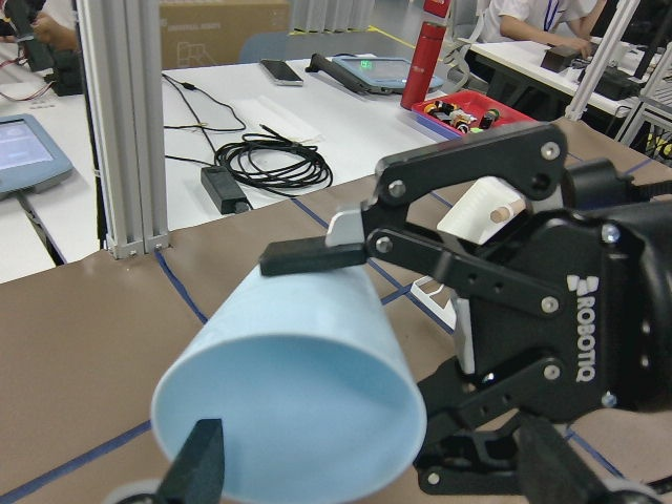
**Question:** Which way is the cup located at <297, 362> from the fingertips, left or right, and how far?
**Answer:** 0.027 meters left, roughly.

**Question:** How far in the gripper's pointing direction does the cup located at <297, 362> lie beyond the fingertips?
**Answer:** Something like 0.011 meters.

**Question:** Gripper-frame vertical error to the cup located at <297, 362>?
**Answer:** The cup located at <297, 362> is 0.019 meters up.

